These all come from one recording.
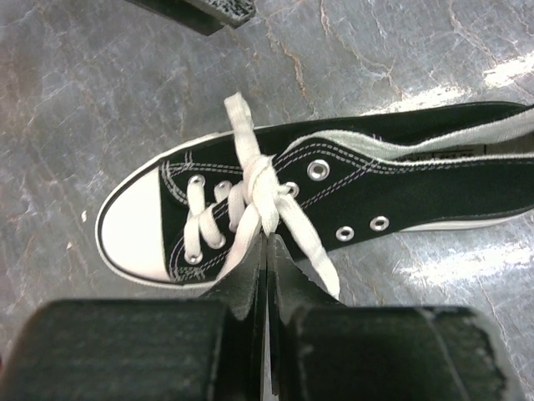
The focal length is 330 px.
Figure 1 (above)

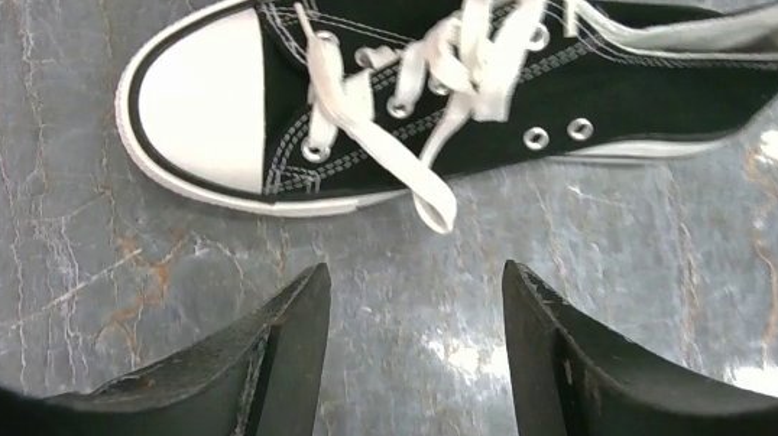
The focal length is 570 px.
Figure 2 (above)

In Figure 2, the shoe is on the left.
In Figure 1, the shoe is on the right.
